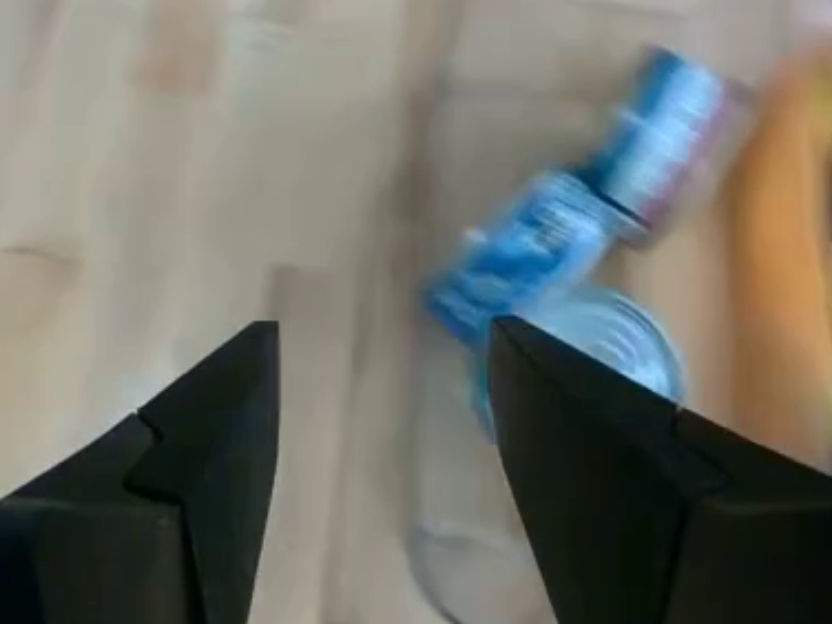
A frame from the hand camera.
Looking down the gripper's axis, the fingertips are behind the banana at <777, 264> by 0.21 m.
Centering the tool tip on the banana at <777, 264> calls for a sideways translation of 0.20 m right.
